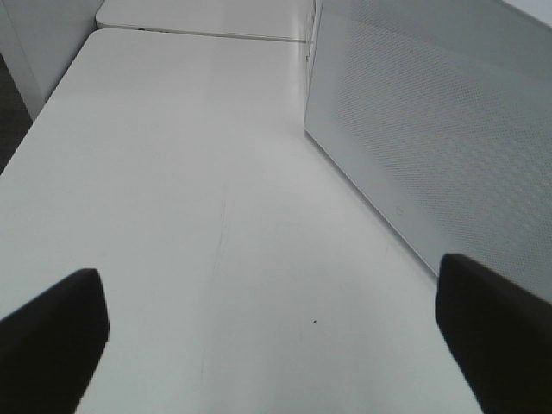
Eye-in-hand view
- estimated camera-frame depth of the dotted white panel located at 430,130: 0.349 meters.
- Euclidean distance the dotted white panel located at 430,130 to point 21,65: 0.491 meters.
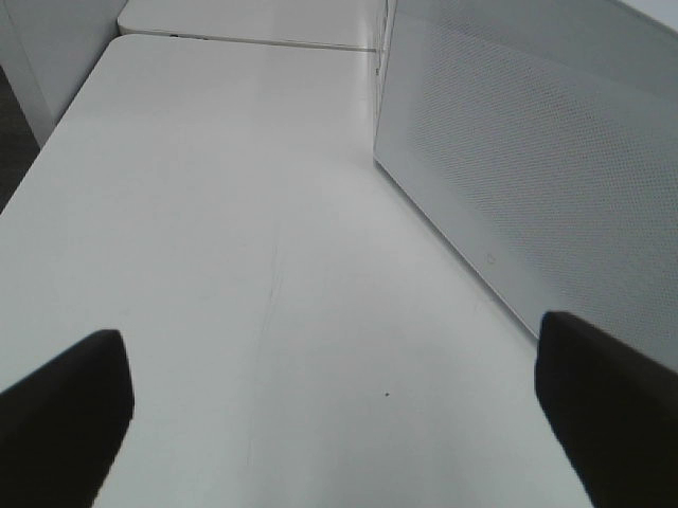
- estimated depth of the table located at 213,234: 0.453 meters.
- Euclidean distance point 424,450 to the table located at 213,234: 0.243 meters.
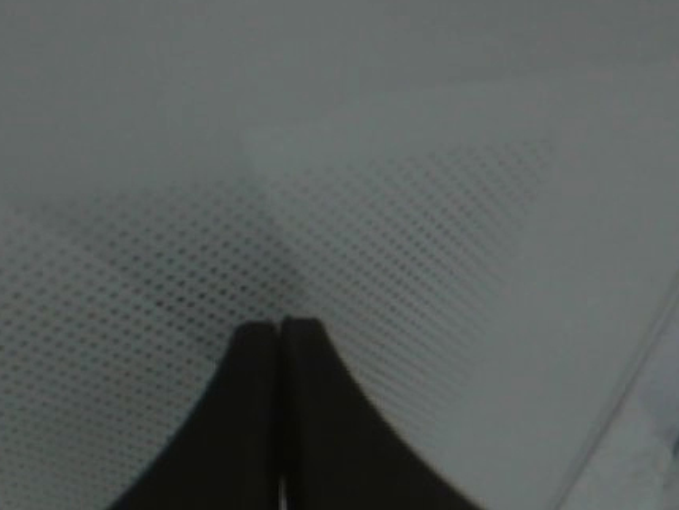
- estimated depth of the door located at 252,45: 0.100 meters.
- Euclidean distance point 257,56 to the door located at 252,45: 0.002 meters.
